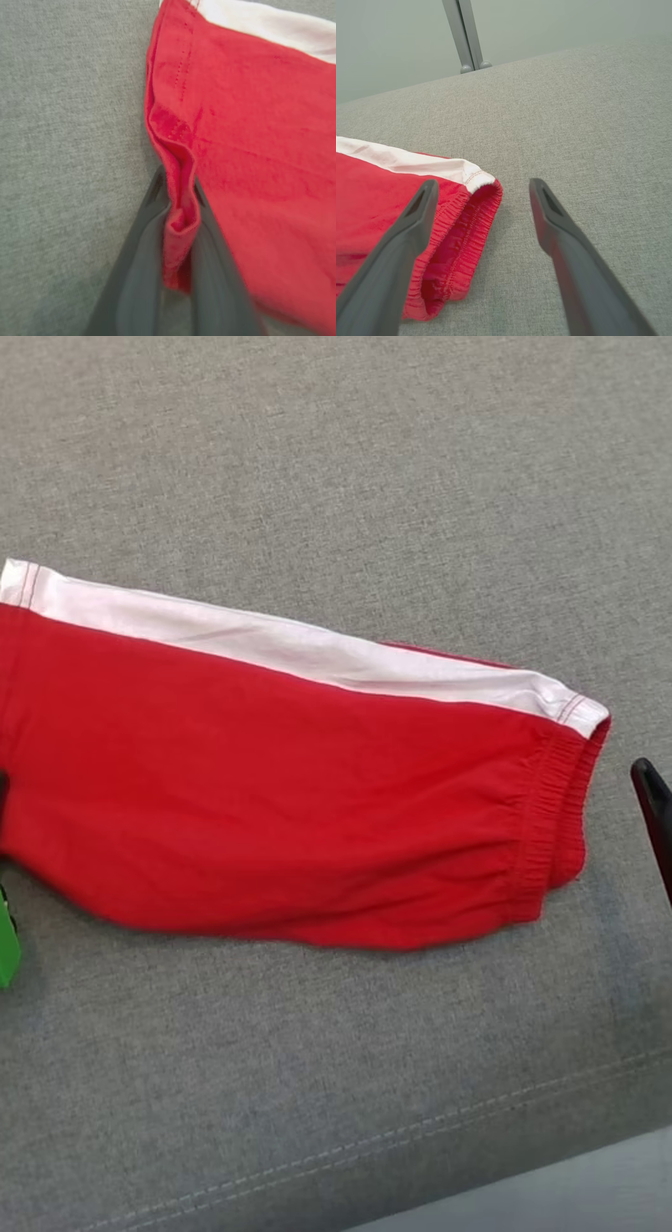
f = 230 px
Measure how far the spot at <595, 203> and the spot at <624, 79> are from each other. Measure in cm. Round it. Say it as you would aloud.
Twenty centimetres
The spot at <518, 133> is it farther from camera than the spot at <627, 321>? (Y/N)
Y
Pick the nearer of the spot at <456, 298> and the spot at <417, 96>.
The spot at <456, 298>
Tell me the distance between the spot at <518, 133> and the spot at <627, 321>. Measure in cm. Round it. Say it as you would aloud.
Twenty-three centimetres
